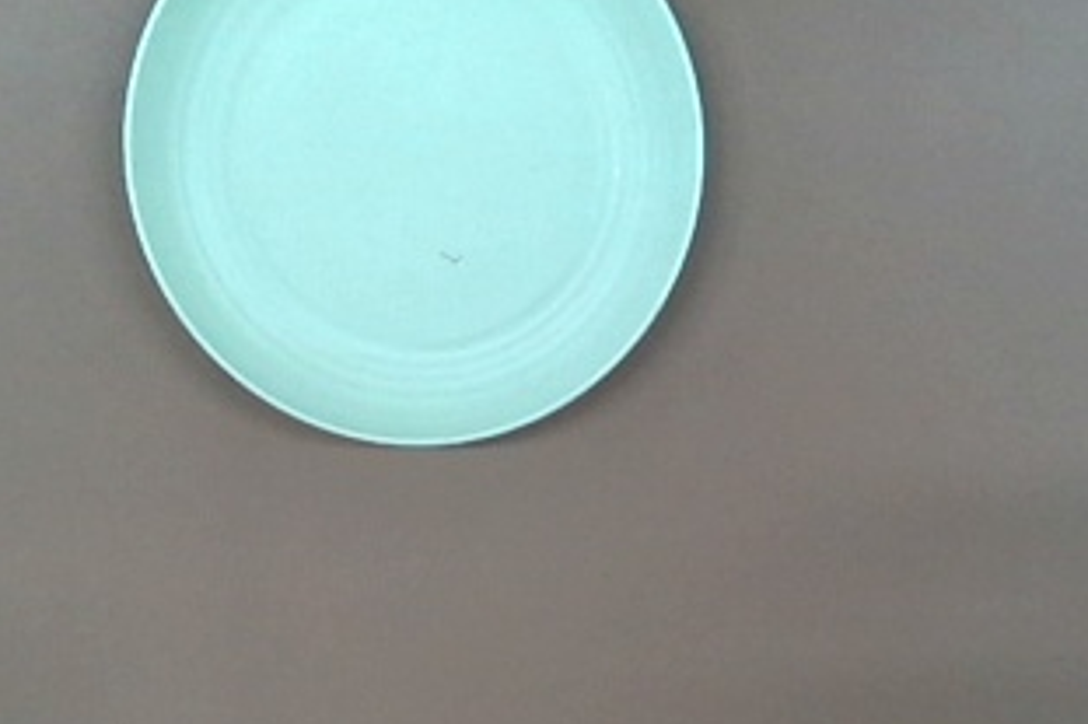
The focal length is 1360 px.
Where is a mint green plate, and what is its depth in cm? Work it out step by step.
Location: (418, 113)
Endpoints: (124, 145), (701, 145)
Size in pixels = 701 − 124 = 577 px
Real size ≈ 22.7 cm
Depth = focal length × real size ÷ size in pixels = 1360 × 22.7 ÷ 577 = 53.5 cm
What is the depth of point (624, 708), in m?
0.61
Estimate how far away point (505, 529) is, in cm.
58.9
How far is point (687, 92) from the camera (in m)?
0.53
